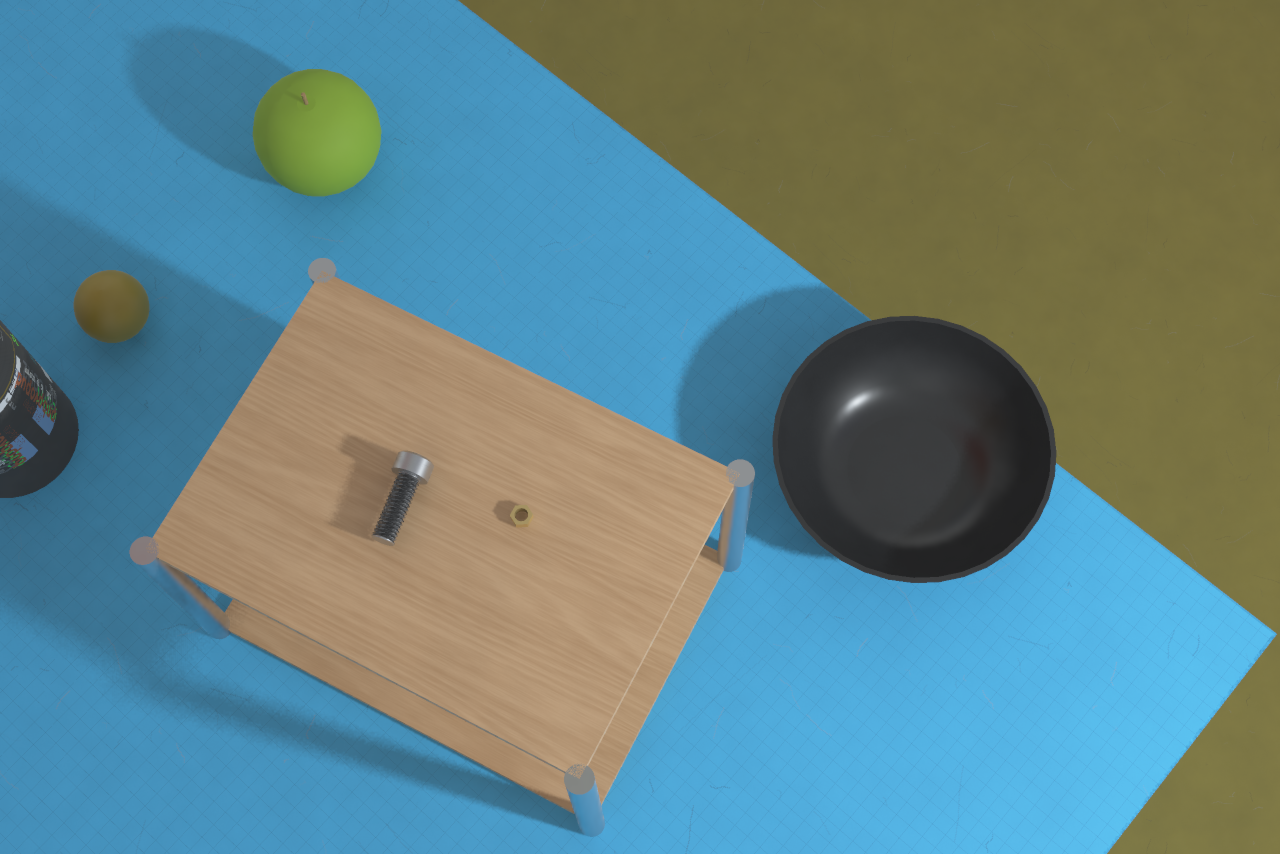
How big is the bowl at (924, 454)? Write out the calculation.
Real size ≈ 15.6 cm
Edge pixels: (787, 386), (1041, 513)
Size in the image = √((1041 - 787)² + (513 - 386)²) = 284 px
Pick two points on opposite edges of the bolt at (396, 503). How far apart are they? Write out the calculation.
Real size ≈ 4.5 cm
Edge pixels: (380, 542), (418, 454)
Size in the image = √((418 - 380)² + (542 - 454)²) = 96 px
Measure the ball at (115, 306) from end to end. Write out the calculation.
Real size ≈ 4.2 cm
Edge pixels: (73, 306), (149, 306)
Size in the image = 149 - 73 = 76 px
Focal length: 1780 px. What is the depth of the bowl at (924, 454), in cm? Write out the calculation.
Distance = focal length · real size / size in the image = 1780 · 15.6 / 284 = 97.8 cm
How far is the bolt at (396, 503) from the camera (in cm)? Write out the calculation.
Distance = focal length · real size / size in the image = 1780 · 4.5 / 96 = 83.4 cm
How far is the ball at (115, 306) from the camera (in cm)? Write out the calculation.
Distance = focal length · real size / size in the image = 1780 · 4.2 / 76 = 98.4 cm
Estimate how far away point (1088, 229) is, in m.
1.822
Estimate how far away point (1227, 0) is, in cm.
191.3
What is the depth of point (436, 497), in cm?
86.0
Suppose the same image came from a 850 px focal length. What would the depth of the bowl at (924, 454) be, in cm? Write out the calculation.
Distance = focal length · real size / size in the image = 850 · 15.6 / 284 = 46.7 cm
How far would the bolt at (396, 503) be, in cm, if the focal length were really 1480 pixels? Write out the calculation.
Distance = focal length · real size / size in the image = 1480 · 4.5 / 96 = 69.4 cm
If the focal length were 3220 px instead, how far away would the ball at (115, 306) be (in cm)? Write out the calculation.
Distance = focal length · real size / size in the image = 3220 · 4.2 / 76 = 177.9 cm
